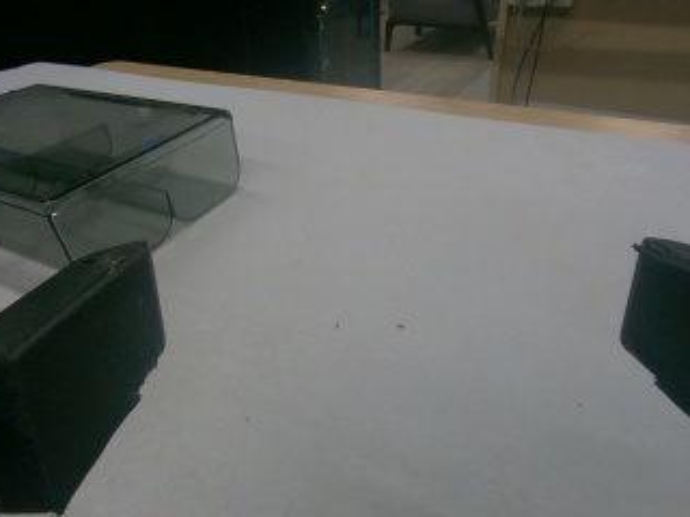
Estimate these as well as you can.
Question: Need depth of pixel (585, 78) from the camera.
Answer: 52.6 inches

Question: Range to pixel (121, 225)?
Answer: 9.1 inches

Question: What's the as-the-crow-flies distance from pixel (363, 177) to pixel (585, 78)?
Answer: 52.1 inches

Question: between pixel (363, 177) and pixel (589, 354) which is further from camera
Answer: pixel (363, 177)

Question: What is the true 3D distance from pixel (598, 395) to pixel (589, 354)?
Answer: 0.8 inches

